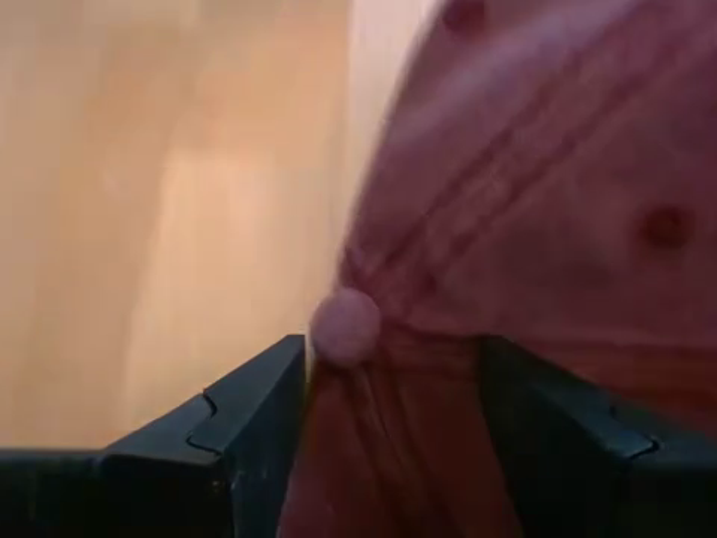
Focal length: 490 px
Distance of pixel (559, 414) from the lens (metres)? -> 0.07
How far does the camera sit from pixel (553, 165) (metres)? -> 0.10
what's the real distance pixel (565, 326) to pixel (559, 414)
[metres] -> 0.03
Tell me how far into the scene pixel (644, 217) sits, measured from the camera. [metres] -> 0.10
How far from pixel (644, 217) is pixel (265, 371) (metres)? -> 0.08
